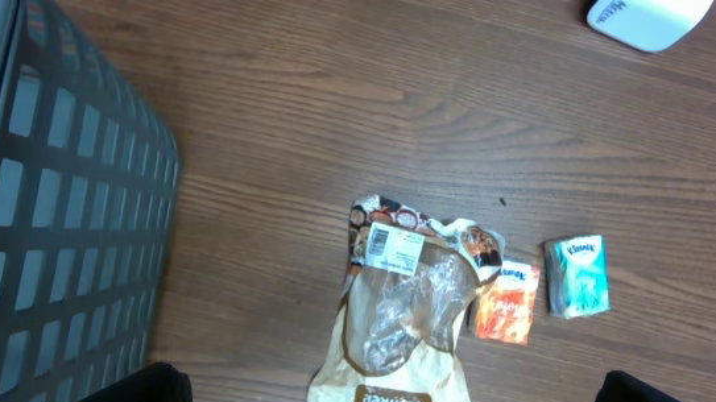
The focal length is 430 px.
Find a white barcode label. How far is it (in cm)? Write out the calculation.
Pixel: (390, 247)
Opposite edges: (367, 243), (419, 256)
Size in the image = sqrt((419 - 367)^2 + (256 - 243)^2) = 54 px
Real size ≈ 4.8 cm
Distance from the camera = focal length * real size / size in the image = 430 * 4.8 / 54 = 38.2 cm
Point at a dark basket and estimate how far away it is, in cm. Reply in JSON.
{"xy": [45, 251], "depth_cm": 19.6}
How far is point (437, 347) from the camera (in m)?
0.380
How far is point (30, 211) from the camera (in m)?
0.182
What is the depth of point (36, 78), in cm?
16.9
